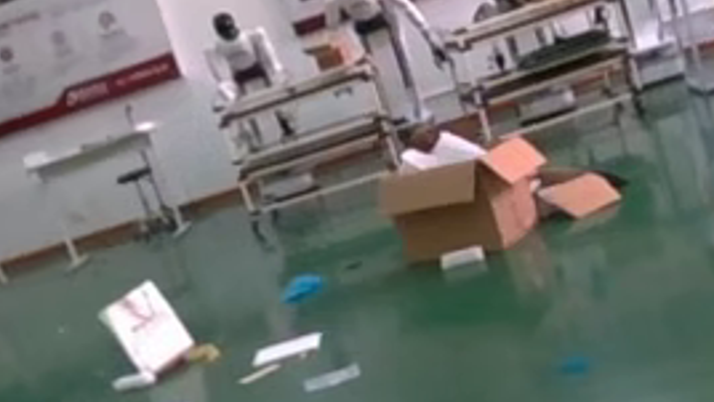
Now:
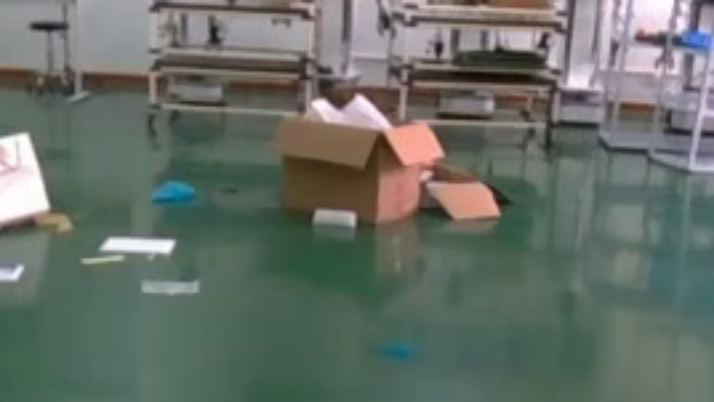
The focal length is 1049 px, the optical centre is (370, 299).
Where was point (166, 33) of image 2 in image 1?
[242, 142]
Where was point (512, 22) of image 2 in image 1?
[562, 9]
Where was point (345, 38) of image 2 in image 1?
[407, 84]
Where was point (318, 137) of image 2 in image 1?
[419, 186]
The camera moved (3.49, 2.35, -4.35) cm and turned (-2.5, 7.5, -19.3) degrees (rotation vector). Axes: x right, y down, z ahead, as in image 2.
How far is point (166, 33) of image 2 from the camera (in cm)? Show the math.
Same point in image 1: (242, 142)
Lens distortion: small
Without the rotation = (242, 142) rotated by (2.5, -7.5, 19.3) degrees = (170, 34)
Shift in x = 170 - 166 = 4 px, too small to triangulate
Depth by eye ≈ 638.4 cm
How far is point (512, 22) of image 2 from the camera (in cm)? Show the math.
Same point in image 1: (562, 9)
Lens distortion: small
Without the rotation = (562, 9) rotated by (2.5, -7.5, 19.3) degrees = (518, 23)
Shift in x = 518 - 512 = 6 px, too small to triangulate
Depth by eye ≈ 604.9 cm
